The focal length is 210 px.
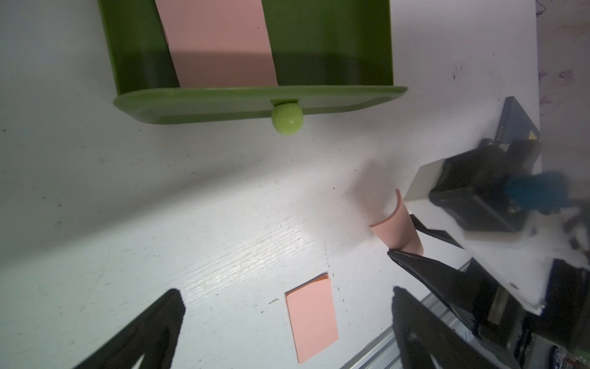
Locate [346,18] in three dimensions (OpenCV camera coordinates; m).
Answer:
(0.055, -0.154, 0.207)

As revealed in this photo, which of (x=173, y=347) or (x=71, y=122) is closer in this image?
(x=173, y=347)

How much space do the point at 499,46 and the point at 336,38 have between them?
1.112ft

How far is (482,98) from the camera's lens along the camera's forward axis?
0.33m

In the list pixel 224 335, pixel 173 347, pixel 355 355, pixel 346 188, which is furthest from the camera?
pixel 355 355

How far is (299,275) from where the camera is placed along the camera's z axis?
21.2cm

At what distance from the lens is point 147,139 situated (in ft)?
0.50

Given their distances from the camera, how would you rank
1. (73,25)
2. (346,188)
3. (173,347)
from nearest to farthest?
(173,347)
(73,25)
(346,188)

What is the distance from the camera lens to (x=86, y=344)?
0.14m

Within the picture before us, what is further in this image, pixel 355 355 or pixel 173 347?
pixel 355 355

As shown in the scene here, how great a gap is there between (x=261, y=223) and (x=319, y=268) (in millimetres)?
83

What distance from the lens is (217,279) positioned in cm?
17.8

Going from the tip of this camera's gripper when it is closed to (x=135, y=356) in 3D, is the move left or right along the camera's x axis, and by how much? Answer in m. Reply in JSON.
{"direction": "left", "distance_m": 0.047}

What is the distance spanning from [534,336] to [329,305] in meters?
0.15

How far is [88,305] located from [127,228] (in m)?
0.06

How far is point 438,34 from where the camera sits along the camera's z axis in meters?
0.28

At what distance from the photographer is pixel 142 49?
139 millimetres

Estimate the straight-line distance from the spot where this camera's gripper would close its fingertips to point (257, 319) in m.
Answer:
0.13

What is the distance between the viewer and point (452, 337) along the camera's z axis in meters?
0.07

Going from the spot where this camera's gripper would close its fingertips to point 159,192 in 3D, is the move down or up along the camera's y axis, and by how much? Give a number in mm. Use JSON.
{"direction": "up", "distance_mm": 43}

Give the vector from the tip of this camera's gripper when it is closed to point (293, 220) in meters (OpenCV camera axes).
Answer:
(0.002, -0.015, 0.109)

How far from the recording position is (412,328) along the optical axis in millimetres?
83

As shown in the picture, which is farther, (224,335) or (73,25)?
(224,335)

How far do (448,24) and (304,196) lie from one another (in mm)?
308

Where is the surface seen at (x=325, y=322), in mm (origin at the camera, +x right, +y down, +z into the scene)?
(37, 145, 227)

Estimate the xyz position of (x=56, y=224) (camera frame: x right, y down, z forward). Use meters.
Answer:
(-0.153, 0.025, 0.134)

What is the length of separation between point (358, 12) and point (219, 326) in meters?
0.30
